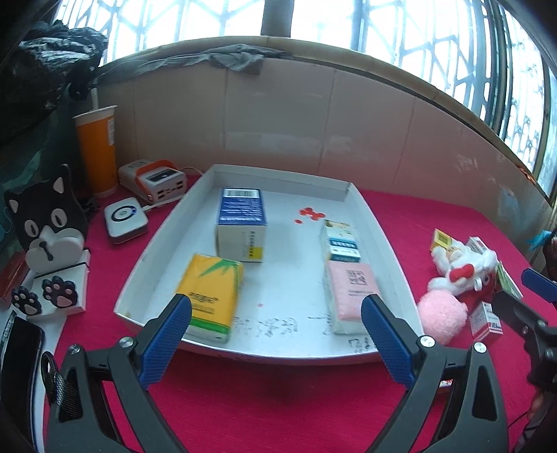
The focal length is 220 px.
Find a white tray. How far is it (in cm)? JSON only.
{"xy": [195, 195], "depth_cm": 28.8}
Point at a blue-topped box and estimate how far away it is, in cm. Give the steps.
Pixel: (241, 223)
Opposite edges: (217, 221), (266, 227)
Size in pixels = √((266 - 217)² + (227 - 221)²) = 49 px
Real size ≈ 4.8 cm
Distance = focal length · real size / size in pixels = 220 · 4.8 / 49 = 21.6 cm
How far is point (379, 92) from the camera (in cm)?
32.7
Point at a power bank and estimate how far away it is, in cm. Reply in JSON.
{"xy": [157, 179], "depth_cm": 29.2}
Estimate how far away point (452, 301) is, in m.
0.158
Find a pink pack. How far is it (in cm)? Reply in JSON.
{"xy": [352, 291], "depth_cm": 18.0}
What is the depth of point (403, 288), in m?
0.182
